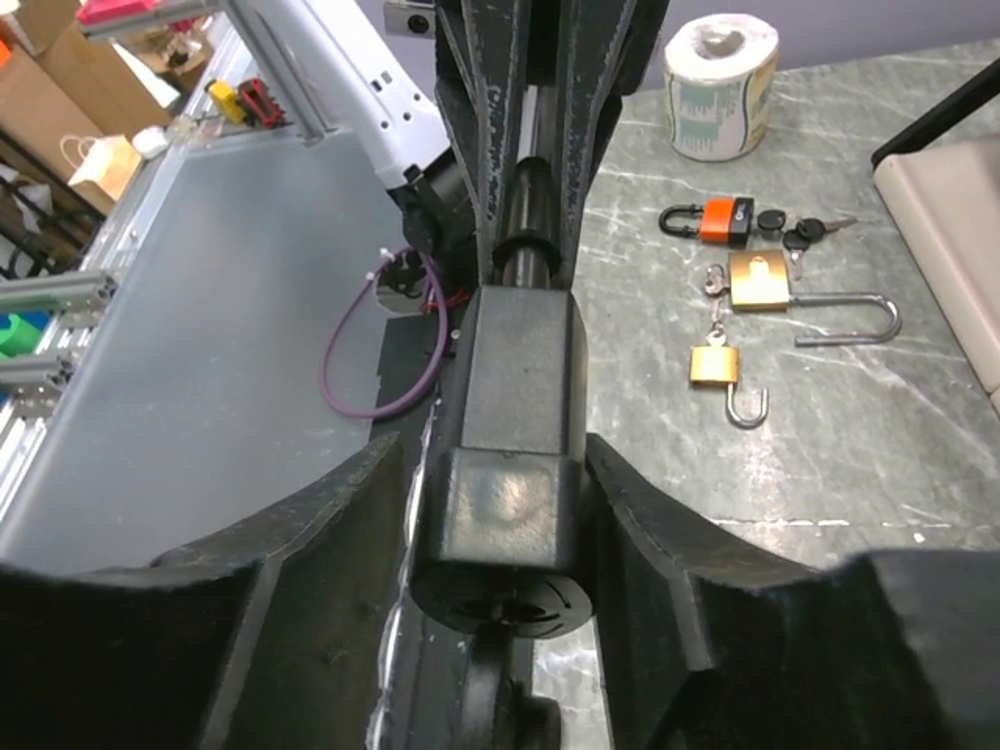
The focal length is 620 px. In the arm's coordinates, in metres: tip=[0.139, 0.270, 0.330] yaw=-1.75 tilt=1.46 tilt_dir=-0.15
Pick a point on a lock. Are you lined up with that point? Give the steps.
Lock: at (758, 274)
Spot straight below the gripper: (614, 653)
Gap right in the image ~ 0.150 m
Gap up in the image ~ 0.293 m
Image right, in the arm's axes = (cos(yaw), sin(yaw)) = (cos(-1.75), sin(-1.75)) = (-0.178, -0.984)
Image up, in the arm's axes = (-sin(yaw), cos(yaw)) = (0.984, -0.178)
Move = gap right * image right + gap up * image up = 0.150 * (-0.178, -0.984) + 0.293 * (0.984, -0.178) = (0.262, -0.200) m
Goal = tip + move = (0.139, 0.270) + (0.262, -0.200) = (0.401, 0.070) m
Length of the move = sqrt(0.262**2 + (-0.200)**2) = 0.330 m
Lined up (within 0.02 m)? 0.330 >= 0.02, so no
